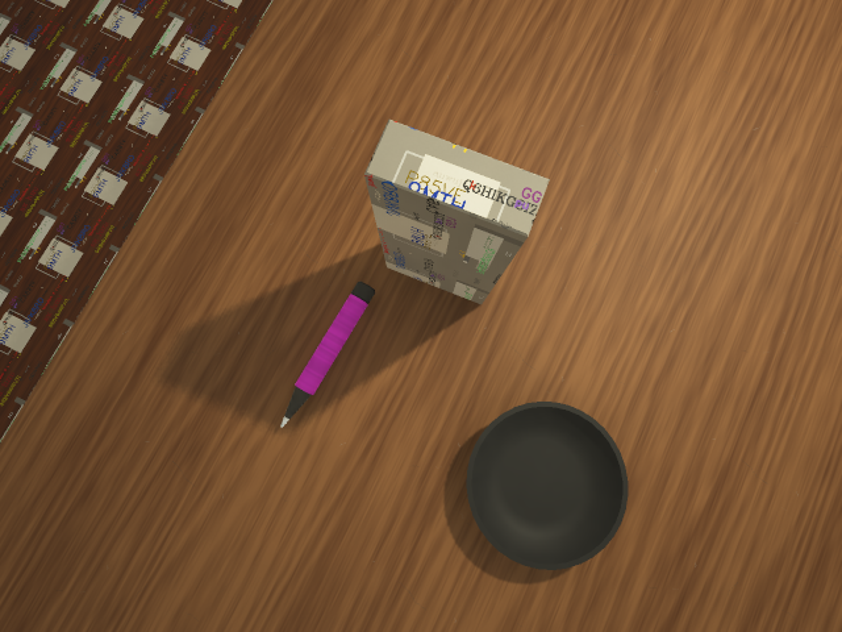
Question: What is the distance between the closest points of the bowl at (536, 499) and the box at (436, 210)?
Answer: 7 cm

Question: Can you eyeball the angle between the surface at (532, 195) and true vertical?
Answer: 90°

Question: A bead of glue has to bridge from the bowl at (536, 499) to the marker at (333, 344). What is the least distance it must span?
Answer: 10 cm

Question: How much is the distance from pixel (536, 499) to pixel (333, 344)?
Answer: 15 cm

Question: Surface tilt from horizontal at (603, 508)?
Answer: 42°

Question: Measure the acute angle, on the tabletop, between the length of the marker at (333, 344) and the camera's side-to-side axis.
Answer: 60°

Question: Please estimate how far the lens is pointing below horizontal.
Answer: 81°

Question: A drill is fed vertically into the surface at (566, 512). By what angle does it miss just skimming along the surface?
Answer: 88°

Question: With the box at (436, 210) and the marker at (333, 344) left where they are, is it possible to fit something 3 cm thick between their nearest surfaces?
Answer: no

